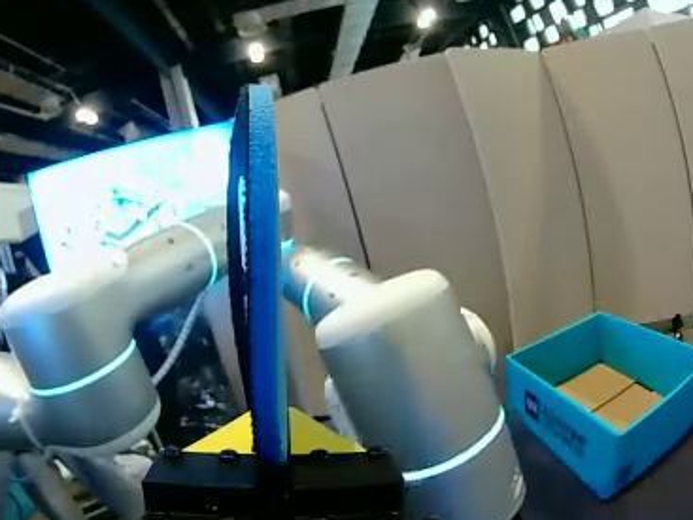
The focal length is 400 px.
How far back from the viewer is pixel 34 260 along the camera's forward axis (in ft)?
6.601

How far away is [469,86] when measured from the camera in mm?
1757

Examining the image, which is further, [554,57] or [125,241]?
[554,57]

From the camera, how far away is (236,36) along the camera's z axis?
582.4 cm

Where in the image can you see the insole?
(259, 292)

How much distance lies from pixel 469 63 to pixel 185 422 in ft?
8.454

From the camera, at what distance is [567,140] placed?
2.059 metres

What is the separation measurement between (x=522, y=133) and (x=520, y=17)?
4.951m

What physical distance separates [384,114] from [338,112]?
0.225m

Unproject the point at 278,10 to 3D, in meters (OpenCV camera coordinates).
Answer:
(-0.895, -3.882, 5.250)

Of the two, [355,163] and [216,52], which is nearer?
[355,163]

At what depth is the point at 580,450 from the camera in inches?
21.02

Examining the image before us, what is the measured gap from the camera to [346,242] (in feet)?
6.544

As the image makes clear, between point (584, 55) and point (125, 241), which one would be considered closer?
point (125, 241)

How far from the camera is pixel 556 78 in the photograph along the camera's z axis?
6.468ft

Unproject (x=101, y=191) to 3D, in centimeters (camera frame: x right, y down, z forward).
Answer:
(-107.5, -31.1, 150.2)

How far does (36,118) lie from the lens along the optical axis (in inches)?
183.23

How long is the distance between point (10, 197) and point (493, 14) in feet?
24.265
